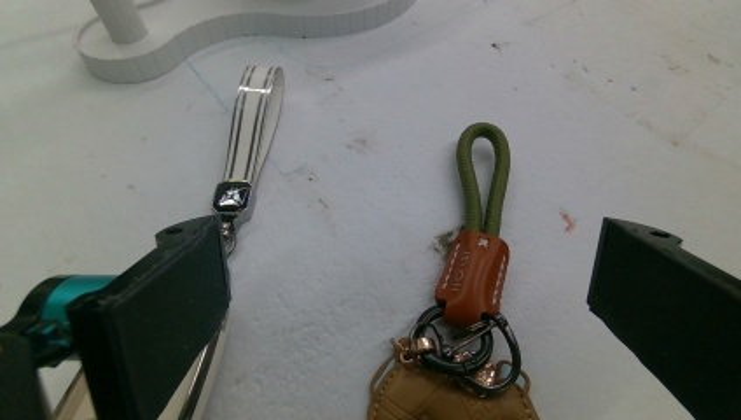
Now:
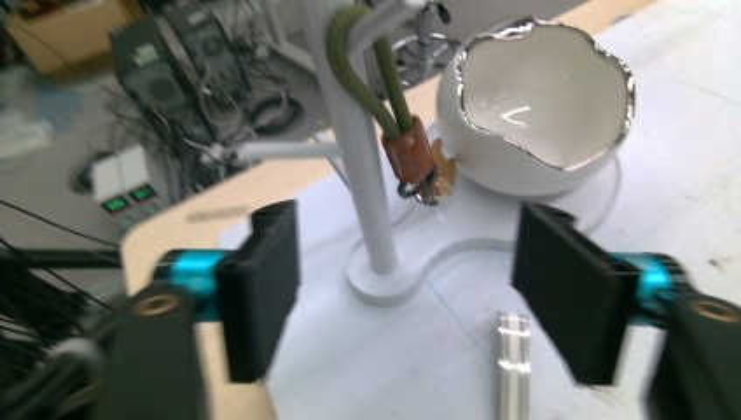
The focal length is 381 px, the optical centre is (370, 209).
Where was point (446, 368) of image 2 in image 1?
[184, 133]
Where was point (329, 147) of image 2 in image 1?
out of view
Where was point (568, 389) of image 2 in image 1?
[321, 144]
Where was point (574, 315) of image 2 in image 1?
on the gripper
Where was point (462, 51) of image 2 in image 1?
out of view
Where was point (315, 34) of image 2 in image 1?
out of view
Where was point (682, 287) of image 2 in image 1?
on the gripper
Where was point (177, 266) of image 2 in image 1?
on the gripper
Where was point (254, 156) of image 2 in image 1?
out of view
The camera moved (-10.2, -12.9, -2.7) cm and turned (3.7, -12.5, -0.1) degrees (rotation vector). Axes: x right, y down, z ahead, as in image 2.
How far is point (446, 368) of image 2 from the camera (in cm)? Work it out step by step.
Match in image 1: (184, 133)
Lens distortion: small
Without the rotation = (184, 133) rotated by (-3.7, 12.5, 0.1) degrees = (280, 163)
Disparity in y = 163 - 368 = -205 px
Pixels from centre = 163 - 209 = -46 px
Depth = (focal length × move down - pixels from centre × move ahead) / disparity = (381 × (-12.9) - (-46) × (-2.7)) / (-205) = (-4914.9 - 124.2) / (-205) = -5039.1 / (-205) = 24.6 cm
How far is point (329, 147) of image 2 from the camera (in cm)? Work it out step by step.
Match in image 1: out of view, so can't triangulate
Depth ≈ 17.8 cm
